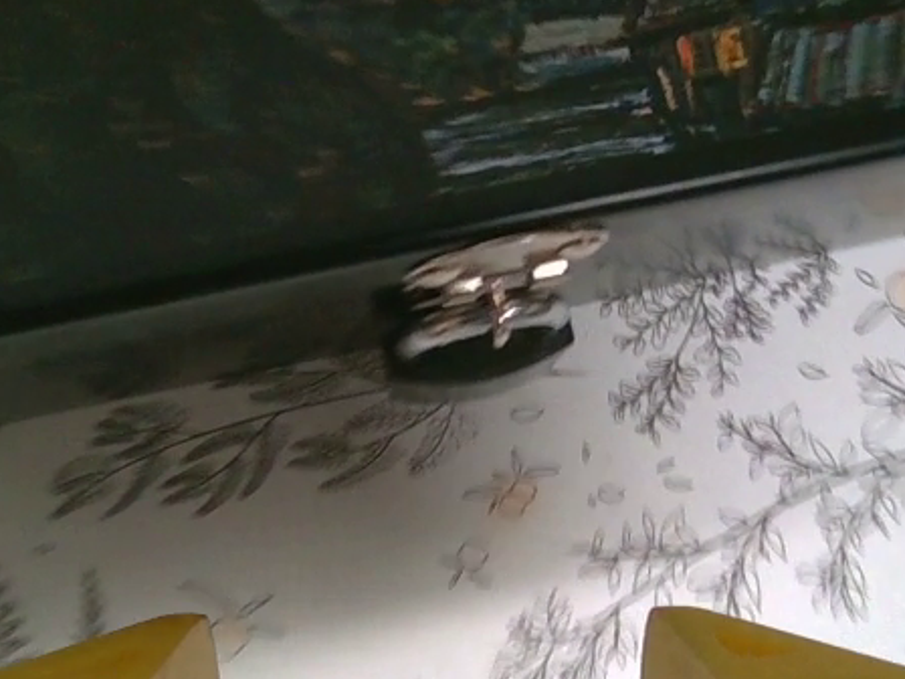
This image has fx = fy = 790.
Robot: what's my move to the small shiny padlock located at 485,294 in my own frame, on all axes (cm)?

0.7 centimeters to the right, 3.5 centimeters up and 2.6 centimeters forward

